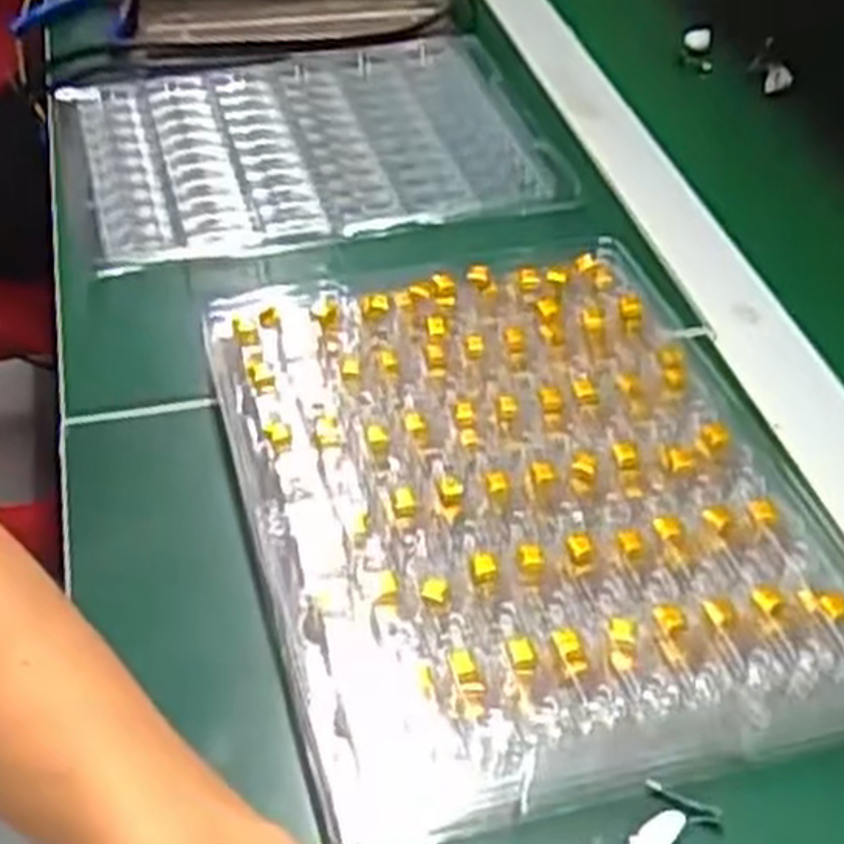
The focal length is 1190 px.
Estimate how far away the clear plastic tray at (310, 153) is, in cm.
65.7
